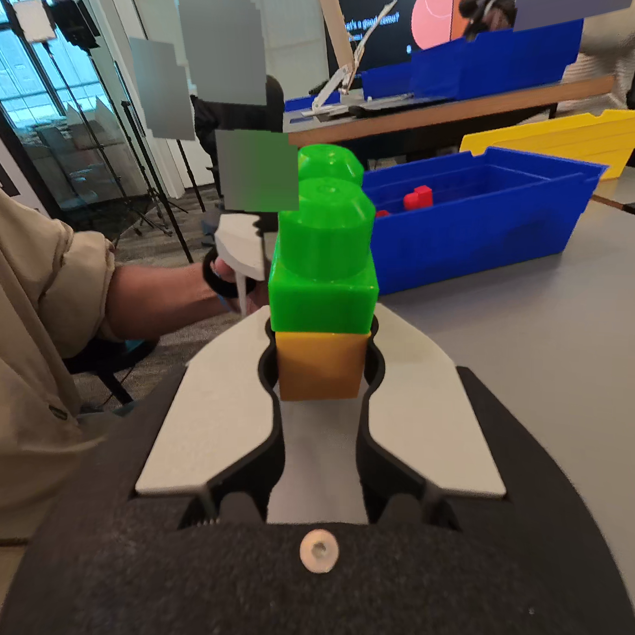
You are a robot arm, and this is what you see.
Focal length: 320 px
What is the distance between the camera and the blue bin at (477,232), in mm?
366
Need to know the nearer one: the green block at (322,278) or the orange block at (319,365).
green block
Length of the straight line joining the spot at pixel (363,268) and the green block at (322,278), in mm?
13
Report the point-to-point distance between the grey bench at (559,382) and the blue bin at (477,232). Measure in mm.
190
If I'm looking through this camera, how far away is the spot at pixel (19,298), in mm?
320
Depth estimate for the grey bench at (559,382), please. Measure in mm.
250
